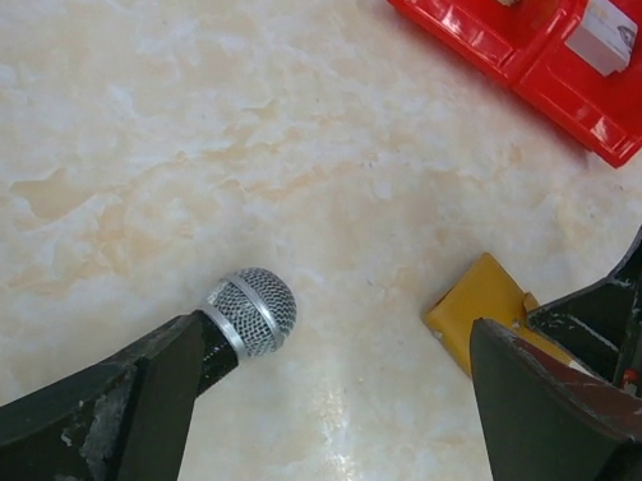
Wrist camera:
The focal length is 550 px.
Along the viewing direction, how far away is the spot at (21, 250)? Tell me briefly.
Maybe 12.1 in.
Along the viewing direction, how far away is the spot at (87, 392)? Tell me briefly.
Maybe 3.5 in.
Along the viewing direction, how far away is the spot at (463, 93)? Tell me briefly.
Maybe 18.1 in.
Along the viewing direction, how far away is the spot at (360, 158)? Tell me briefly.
Maybe 15.9 in.
